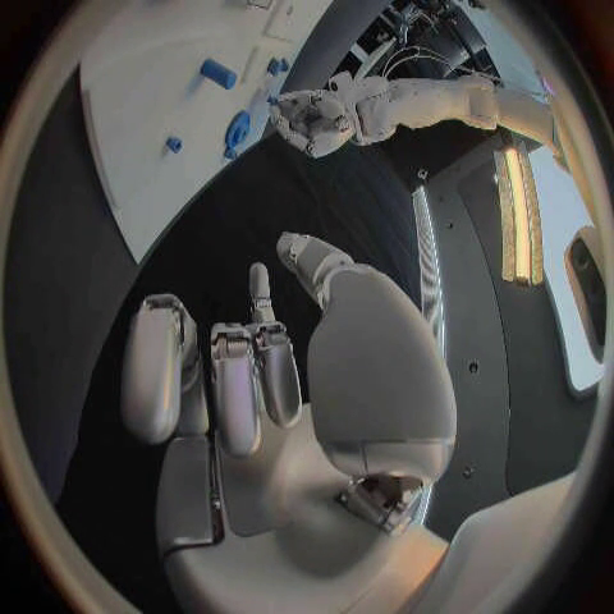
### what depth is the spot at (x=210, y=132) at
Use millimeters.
About 181 mm.

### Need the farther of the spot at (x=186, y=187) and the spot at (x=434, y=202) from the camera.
The spot at (x=434, y=202).

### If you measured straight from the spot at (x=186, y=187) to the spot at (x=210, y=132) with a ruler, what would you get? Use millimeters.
About 81 mm.

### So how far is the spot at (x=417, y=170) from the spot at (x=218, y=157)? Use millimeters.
About 2878 mm.

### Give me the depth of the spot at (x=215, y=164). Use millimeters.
About 255 mm.

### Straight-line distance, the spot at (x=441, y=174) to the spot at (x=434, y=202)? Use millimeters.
About 440 mm.

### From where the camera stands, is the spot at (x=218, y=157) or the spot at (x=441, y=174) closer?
The spot at (x=218, y=157).

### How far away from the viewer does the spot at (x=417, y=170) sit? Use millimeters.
About 1918 mm.

